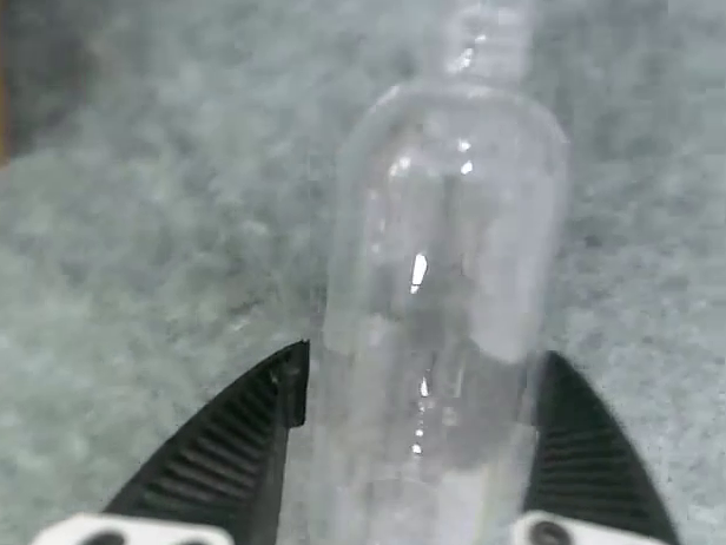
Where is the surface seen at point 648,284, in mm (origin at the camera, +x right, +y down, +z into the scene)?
(74, 3, 136)

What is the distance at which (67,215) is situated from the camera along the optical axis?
4.71 inches

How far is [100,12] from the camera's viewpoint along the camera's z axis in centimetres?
10.9

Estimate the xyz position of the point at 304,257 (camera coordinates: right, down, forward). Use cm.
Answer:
(-1.4, -0.3, 12.6)

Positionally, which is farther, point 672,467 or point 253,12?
point 672,467

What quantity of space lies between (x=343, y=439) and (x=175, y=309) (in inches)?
2.02

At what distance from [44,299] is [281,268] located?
2.14 inches

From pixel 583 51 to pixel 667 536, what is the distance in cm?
9.8

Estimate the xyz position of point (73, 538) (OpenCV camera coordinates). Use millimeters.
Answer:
(-39, 36, 73)

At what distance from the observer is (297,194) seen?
0.400ft

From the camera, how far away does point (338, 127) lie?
0.119 meters

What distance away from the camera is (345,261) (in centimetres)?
12.3

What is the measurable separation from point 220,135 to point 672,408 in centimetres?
13.9

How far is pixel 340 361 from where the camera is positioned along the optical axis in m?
0.126

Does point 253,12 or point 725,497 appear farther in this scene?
point 725,497

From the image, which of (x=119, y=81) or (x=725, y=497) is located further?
(x=725, y=497)

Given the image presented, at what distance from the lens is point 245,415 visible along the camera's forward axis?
0.101 meters

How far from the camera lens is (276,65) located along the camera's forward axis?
114mm

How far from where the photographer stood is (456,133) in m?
0.111

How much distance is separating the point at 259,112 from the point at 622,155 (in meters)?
0.085

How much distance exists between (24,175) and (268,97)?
0.180ft
